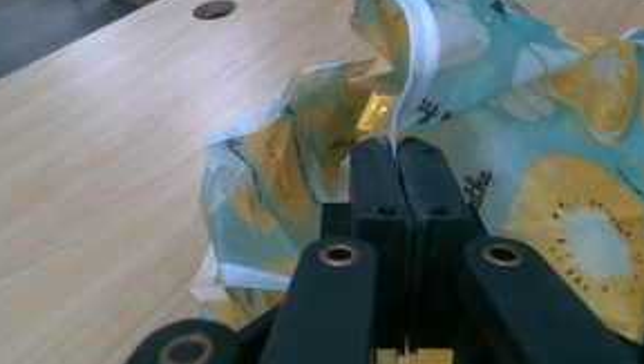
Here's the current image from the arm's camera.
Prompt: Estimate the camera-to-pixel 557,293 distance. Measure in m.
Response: 0.062m

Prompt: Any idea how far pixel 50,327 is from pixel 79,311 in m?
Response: 0.016m

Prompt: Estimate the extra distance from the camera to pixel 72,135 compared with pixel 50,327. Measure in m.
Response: 0.123m

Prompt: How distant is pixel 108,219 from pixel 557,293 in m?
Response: 0.322m

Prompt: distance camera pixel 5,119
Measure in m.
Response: 0.431m

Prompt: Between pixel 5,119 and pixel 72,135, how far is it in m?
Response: 0.079m

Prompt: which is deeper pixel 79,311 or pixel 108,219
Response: Pixel 108,219

